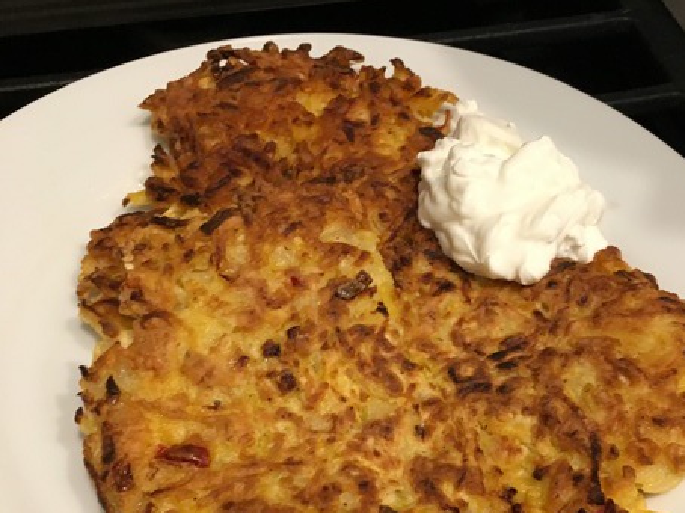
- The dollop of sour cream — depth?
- 18.5 in
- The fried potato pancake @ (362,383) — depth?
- 17.9 in
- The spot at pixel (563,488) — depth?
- 16.9 in
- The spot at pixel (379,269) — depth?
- 18.8 in
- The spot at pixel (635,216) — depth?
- 19.9 in
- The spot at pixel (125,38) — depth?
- 23.1 in
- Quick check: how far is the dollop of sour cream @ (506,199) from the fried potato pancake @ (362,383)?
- 3.0 in
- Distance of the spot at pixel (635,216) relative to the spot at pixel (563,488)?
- 4.8 in
